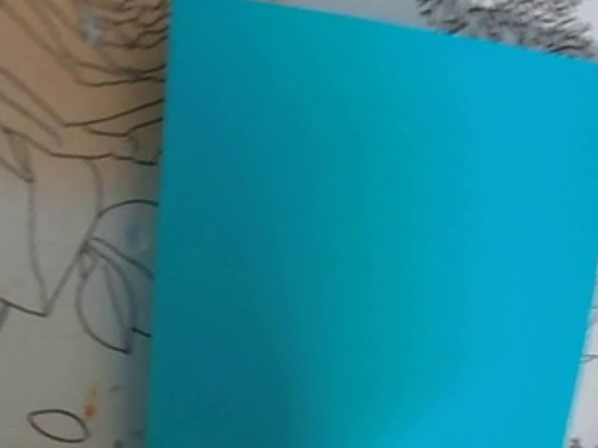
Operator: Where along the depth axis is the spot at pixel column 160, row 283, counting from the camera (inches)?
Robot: 3.2
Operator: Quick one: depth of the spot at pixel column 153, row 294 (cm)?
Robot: 8.3
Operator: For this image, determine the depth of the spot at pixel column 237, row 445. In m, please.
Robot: 0.093
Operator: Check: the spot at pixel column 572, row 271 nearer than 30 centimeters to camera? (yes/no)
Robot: Yes
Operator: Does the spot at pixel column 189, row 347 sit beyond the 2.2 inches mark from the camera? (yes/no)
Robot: Yes
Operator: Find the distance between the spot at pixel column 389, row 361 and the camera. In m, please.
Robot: 0.107
